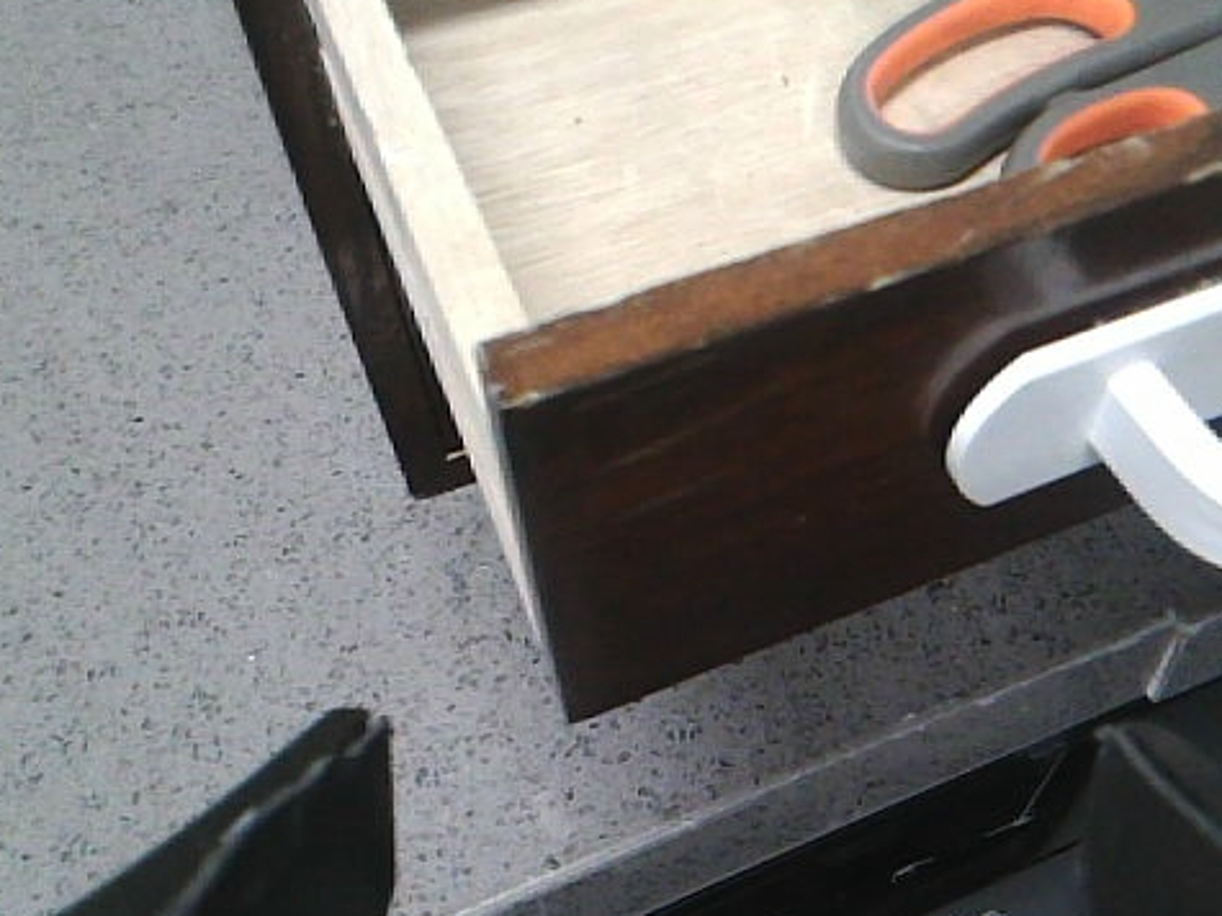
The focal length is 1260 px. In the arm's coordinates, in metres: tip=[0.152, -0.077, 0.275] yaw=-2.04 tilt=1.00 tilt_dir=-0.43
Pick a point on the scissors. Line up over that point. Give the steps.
Scissors: at (1050, 60)
Spot straight below the gripper: below the picture
Gap right in the picture: about 0.064 m
Gap up in the picture: about 0.190 m
Picture right, in the arm's axes = (cos(yaw), sin(yaw)) = (cos(-2.04), sin(-2.04)) = (-0.452, -0.892)
Picture up, in the arm's axes = (-sin(yaw), cos(yaw)) = (0.892, -0.452)
Move = gap right * picture right + gap up * picture up = 0.064 * (-0.452, -0.892) + 0.190 * (0.892, -0.452) = (0.141, -0.143) m
Goal = tip + move = (0.152, -0.077) + (0.141, -0.143) = (0.293, -0.220) m
Length of the move = sqrt(0.141^2 + (-0.143)^2) = 0.201 m
Lined up before moving (within 0.02 m)? 0.201 >= 0.02, so no
